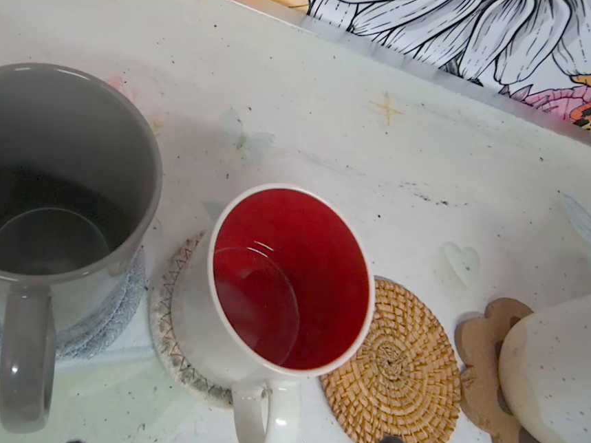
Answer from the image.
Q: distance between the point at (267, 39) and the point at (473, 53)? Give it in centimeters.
~22.5 cm

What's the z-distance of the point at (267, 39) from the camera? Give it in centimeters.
~39.3 cm

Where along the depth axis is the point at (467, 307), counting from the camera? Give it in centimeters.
~37.4 cm

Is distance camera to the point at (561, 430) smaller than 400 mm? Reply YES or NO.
YES

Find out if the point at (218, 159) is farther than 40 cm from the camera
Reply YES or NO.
NO

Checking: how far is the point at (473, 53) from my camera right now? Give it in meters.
~0.492 m

